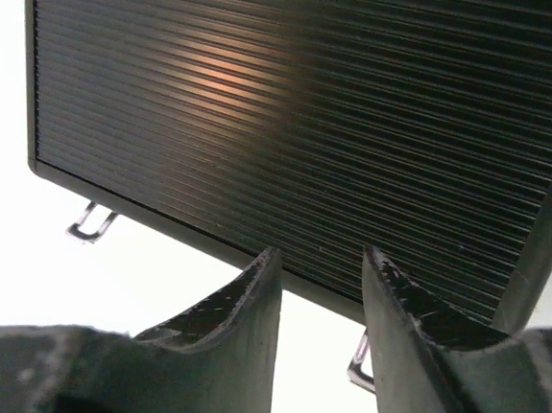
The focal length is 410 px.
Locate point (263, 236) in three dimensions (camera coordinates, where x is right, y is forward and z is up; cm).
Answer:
(-0.5, 20.5, -1.5)

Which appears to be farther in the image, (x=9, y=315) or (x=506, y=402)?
(x=9, y=315)

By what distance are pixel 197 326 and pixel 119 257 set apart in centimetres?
30.8

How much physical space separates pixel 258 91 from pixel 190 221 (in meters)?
0.08

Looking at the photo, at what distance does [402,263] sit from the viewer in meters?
0.17

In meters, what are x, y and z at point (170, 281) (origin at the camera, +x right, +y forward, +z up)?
(-0.083, 0.341, -0.060)

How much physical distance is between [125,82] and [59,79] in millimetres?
52

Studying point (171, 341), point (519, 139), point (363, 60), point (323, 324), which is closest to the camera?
point (171, 341)

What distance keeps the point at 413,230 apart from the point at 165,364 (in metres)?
0.14

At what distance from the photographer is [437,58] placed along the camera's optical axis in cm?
14.6

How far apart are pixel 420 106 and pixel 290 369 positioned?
0.729ft

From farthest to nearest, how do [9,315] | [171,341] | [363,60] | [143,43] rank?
[9,315], [143,43], [363,60], [171,341]

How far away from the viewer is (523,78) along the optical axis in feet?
0.44

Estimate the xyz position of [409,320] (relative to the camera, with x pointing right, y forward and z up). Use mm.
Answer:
(26, 79, -23)

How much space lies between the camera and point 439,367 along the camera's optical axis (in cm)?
4.9

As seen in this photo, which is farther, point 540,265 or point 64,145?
point 64,145

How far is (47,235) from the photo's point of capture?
40.9cm

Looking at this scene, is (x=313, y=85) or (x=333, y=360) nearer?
(x=313, y=85)

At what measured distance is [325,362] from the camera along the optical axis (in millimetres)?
285

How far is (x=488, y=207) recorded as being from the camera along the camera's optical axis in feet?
0.49

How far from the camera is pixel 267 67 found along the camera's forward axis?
0.599ft

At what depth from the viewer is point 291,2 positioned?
17.0 centimetres
